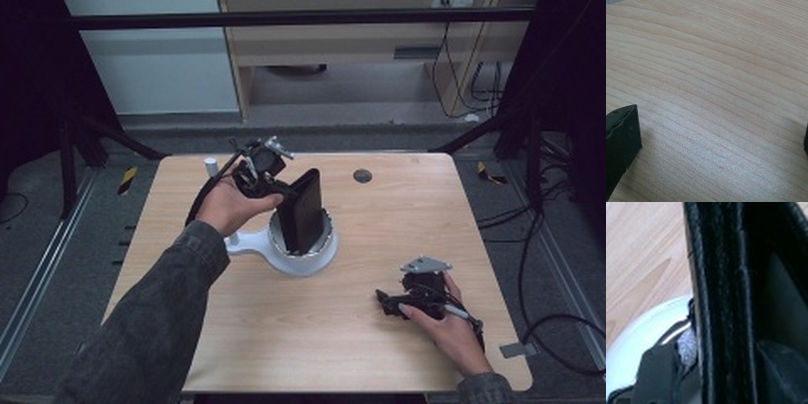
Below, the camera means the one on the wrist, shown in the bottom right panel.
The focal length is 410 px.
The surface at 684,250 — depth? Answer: Around 35.3 centimetres
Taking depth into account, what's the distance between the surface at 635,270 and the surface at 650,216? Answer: Around 5.6 centimetres
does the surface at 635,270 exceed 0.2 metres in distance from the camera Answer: Yes
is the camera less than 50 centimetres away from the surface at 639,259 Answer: Yes
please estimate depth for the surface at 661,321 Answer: Around 19.9 centimetres
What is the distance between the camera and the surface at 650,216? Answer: Around 36.9 centimetres
